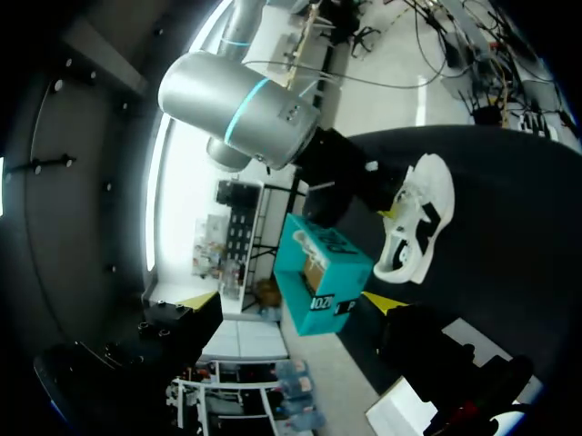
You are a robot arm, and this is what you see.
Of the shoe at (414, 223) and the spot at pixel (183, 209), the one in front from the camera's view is the shoe at (414, 223).
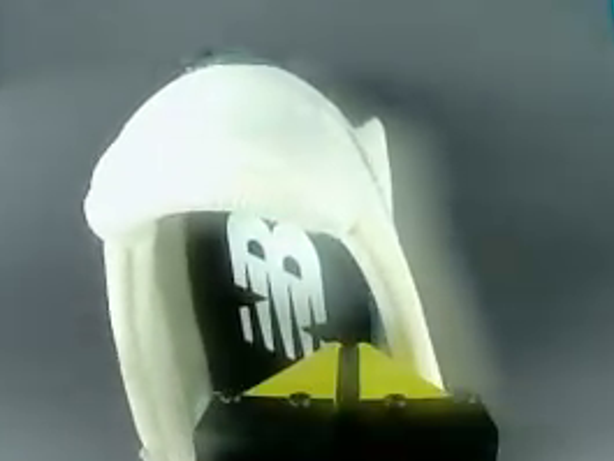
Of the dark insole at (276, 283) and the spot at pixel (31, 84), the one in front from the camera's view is the dark insole at (276, 283).
